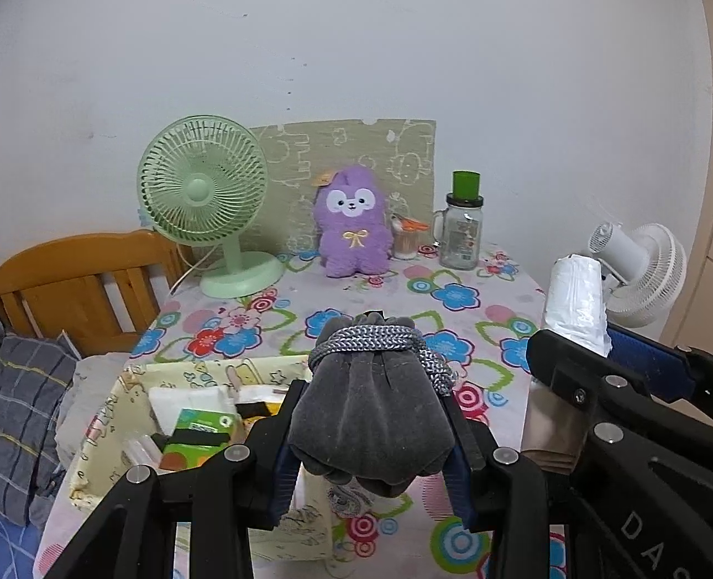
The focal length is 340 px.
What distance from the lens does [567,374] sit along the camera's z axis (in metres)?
0.092

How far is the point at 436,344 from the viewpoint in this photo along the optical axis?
0.447 m

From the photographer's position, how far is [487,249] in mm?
728

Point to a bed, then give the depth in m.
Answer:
(74, 295), 0.706 m

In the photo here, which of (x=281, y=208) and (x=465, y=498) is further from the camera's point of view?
(x=281, y=208)

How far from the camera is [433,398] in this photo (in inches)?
3.76

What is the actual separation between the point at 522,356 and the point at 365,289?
0.940 feet

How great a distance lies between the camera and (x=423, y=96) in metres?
0.613

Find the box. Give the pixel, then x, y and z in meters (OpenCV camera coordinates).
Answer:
(105, 430), at (-0.217, 0.117, 0.215)

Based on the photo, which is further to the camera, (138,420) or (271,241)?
(271,241)

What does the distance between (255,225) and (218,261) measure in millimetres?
115

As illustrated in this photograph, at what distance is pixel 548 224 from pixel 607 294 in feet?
0.785

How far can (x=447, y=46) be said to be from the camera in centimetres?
55.7

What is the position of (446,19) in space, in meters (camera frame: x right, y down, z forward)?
(0.179, -0.565, 0.524)

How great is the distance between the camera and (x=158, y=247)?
2.218ft

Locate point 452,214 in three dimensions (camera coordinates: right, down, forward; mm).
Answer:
(178, -141, 605)

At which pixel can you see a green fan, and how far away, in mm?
(204, 192), 451 mm

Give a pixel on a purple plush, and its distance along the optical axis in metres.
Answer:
(351, 222), 0.613 metres

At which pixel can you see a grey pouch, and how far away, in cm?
(370, 424), 9.1 cm

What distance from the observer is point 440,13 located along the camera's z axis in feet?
1.697

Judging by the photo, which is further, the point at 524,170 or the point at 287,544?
the point at 524,170

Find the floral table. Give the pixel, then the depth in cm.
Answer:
(481, 303), 53.5 cm

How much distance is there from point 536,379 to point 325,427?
3.26 inches
